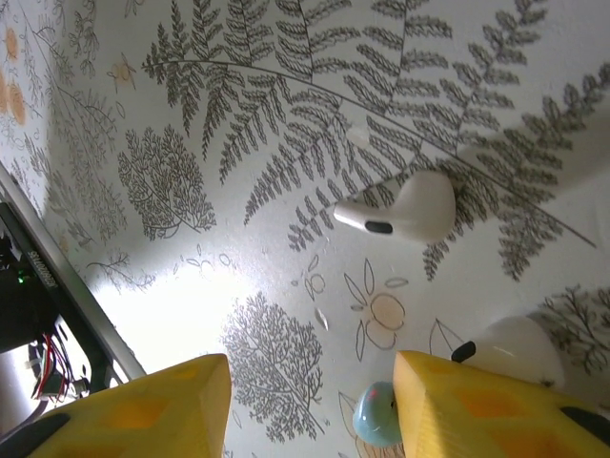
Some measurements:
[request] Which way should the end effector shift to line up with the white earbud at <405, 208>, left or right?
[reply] Right.
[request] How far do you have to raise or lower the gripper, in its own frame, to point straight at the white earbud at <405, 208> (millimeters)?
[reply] Up: 41 mm.
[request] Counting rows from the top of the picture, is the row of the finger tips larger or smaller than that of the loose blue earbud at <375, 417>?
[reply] Smaller.
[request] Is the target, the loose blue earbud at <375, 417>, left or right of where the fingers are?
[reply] Right.
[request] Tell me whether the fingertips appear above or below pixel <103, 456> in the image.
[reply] Above.
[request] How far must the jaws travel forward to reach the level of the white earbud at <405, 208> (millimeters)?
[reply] 6 mm.
